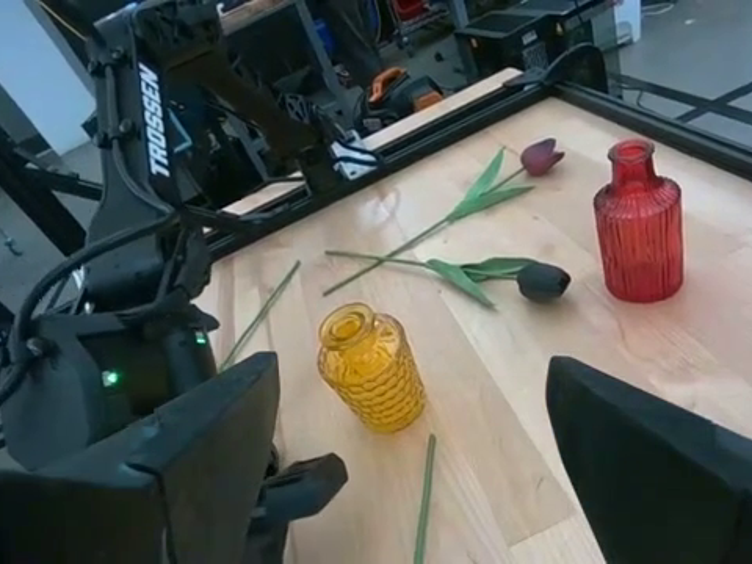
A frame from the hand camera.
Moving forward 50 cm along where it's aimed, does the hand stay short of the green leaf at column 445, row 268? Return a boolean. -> false
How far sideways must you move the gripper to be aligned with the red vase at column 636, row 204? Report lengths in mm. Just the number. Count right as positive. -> 181
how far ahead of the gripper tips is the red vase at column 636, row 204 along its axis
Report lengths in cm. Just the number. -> 26.5
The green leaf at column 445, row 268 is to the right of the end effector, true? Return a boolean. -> true
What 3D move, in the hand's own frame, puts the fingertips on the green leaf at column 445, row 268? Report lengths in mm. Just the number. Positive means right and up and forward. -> 68, -115, 408
